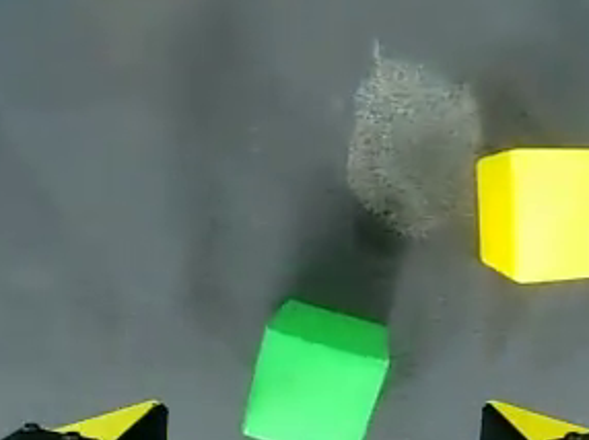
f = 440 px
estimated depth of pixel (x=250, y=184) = 12 centimeters
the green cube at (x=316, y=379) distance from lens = 9 centimeters
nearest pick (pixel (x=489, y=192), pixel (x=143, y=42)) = pixel (x=489, y=192)
